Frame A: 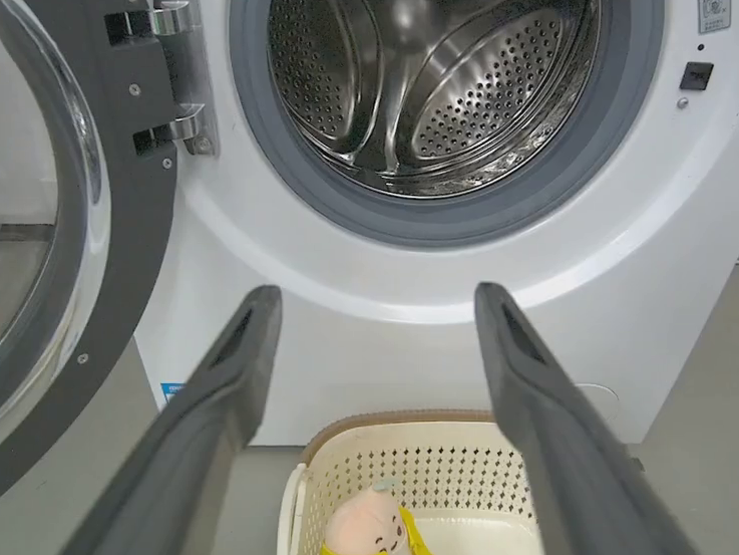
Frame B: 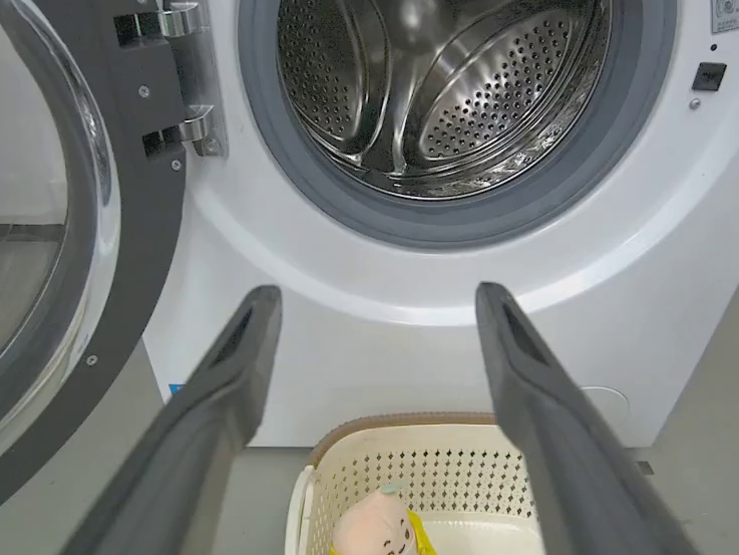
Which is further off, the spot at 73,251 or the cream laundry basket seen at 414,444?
The cream laundry basket seen at 414,444 is more distant.
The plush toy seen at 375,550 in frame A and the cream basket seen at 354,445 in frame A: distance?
approx 11.8 cm
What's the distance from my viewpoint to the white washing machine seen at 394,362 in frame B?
About 52.7 cm from the camera.
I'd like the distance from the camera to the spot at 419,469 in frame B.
The camera is 53.4 cm from the spot at 419,469 in frame B.
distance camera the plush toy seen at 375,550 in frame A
I'd estimate 40.3 cm.
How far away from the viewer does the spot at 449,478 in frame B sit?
Around 54.3 cm.
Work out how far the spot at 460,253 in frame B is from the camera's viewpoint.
Roughly 47.2 cm.
